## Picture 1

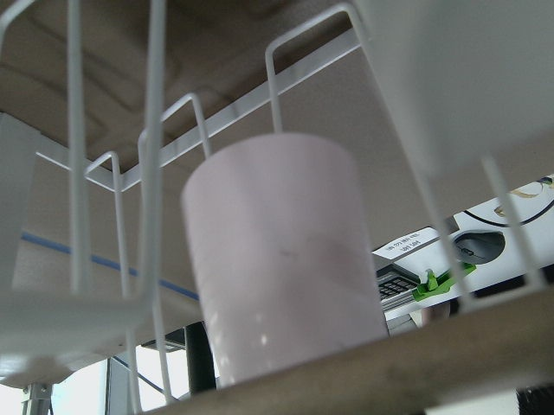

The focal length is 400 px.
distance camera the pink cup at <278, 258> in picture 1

About 0.115 meters

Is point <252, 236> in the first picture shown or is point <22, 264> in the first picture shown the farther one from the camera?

Point <22, 264> in the first picture shown

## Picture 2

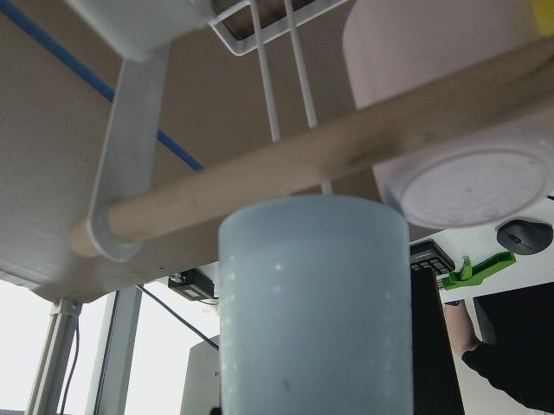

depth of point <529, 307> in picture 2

About 1.050 meters

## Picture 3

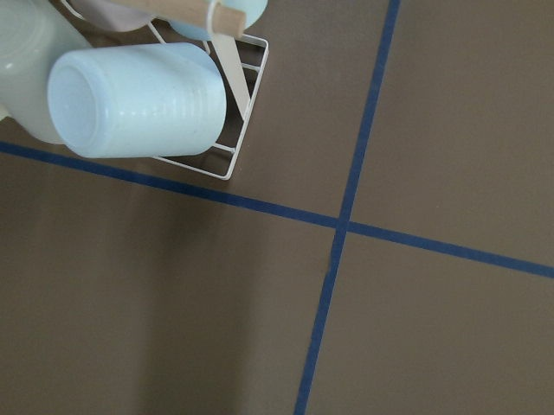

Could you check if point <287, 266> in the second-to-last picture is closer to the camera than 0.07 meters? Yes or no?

No

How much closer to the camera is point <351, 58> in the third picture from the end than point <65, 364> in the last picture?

0.142 meters

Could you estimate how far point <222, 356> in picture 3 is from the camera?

About 0.360 meters

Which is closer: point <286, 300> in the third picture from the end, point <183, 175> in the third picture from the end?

Point <286, 300> in the third picture from the end

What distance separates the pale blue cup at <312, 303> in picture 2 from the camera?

About 0.098 meters

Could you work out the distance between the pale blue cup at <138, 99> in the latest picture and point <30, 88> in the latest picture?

About 0.066 meters

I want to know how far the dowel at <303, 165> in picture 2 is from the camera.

About 0.091 meters

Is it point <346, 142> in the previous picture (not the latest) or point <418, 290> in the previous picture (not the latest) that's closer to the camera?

Point <346, 142> in the previous picture (not the latest)

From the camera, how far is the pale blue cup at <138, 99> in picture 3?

About 0.215 meters

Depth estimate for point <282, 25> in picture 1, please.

About 0.193 meters

